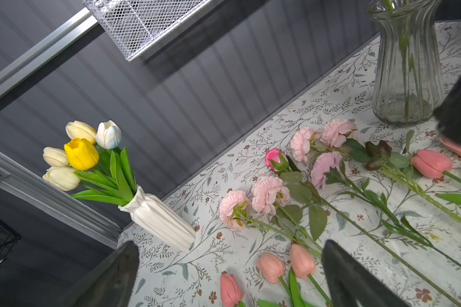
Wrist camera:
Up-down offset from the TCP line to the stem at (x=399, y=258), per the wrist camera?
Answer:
Nudge it 14.0 centimeters down.
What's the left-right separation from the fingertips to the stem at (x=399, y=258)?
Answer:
Just about 21.4 centimeters to the right.
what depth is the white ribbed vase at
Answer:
Estimated at 37.3 centimeters.
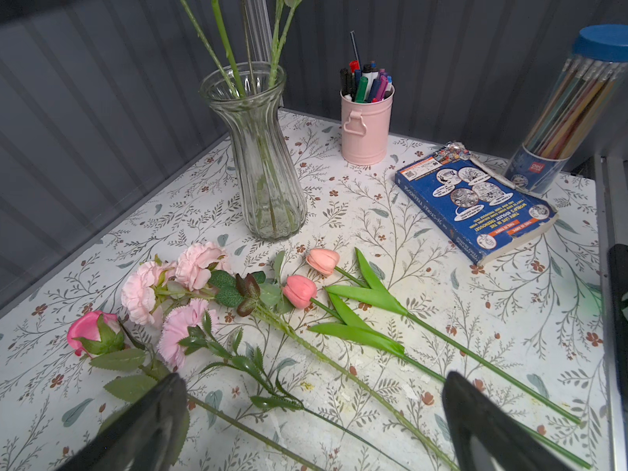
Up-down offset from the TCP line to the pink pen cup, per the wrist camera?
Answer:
Nudge it 4.8 centimeters up.
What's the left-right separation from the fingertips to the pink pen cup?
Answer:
Just about 9.2 centimeters to the right.
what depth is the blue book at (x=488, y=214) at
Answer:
Estimated at 38.1 centimeters.
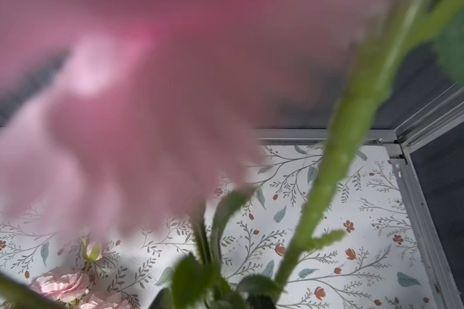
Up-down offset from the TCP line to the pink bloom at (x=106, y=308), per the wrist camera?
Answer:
Nudge it 15.4 centimeters down.
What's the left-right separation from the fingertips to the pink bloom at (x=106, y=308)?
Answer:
Just about 12.5 centimeters to the left.
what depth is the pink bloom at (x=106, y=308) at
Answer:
Estimated at 25.5 centimeters.
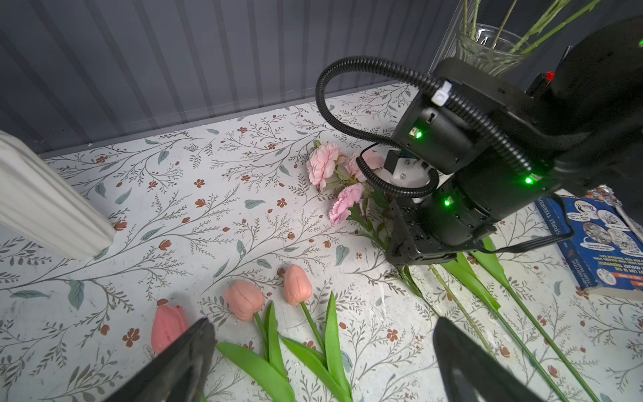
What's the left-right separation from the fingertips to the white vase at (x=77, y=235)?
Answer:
Just about 28.5 centimeters to the left.
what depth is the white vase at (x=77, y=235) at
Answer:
Estimated at 26.2 centimeters.
